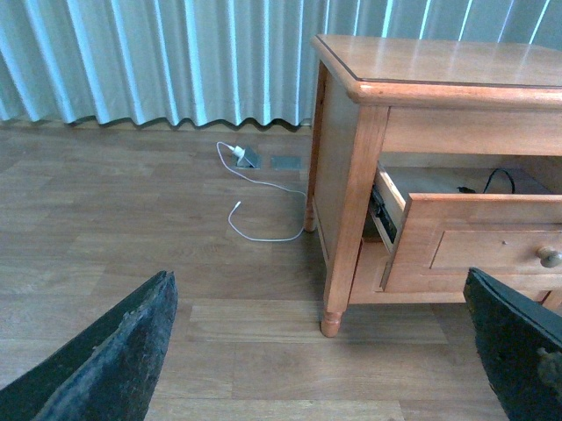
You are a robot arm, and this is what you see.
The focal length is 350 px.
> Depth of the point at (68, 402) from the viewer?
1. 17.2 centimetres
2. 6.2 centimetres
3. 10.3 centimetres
2. 6.2 centimetres
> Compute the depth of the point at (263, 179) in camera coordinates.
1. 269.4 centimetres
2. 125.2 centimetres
2. 125.2 centimetres
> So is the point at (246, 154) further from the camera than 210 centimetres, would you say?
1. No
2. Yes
1. No
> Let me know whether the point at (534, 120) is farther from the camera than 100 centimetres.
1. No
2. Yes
1. No
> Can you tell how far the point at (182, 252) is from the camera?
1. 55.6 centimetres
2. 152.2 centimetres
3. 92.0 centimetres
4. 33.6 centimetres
3. 92.0 centimetres
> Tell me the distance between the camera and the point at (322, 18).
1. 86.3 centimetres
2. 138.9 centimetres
2. 138.9 centimetres
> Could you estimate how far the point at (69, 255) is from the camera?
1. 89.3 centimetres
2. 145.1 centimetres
1. 89.3 centimetres
